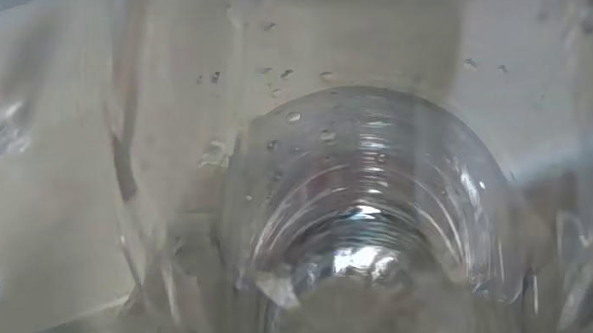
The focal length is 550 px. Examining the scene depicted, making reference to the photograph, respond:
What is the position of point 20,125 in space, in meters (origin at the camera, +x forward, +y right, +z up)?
(0.691, -0.340, 0.050)

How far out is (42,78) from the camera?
74.2 cm

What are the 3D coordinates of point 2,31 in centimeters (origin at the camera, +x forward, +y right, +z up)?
(84.5, -43.7, 19.9)

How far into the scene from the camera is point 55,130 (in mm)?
665

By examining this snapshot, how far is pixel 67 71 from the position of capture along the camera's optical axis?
2.422 ft

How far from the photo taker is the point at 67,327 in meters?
0.492

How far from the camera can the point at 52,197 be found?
23.39 inches

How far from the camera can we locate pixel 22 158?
64.8cm

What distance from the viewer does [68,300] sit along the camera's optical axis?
1.650 ft

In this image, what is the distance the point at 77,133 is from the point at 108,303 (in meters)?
0.244

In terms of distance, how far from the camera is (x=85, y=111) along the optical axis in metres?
0.673

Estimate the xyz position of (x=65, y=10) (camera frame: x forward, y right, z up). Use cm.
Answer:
(83.9, -33.9, 22.7)

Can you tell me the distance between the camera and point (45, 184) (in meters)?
0.611
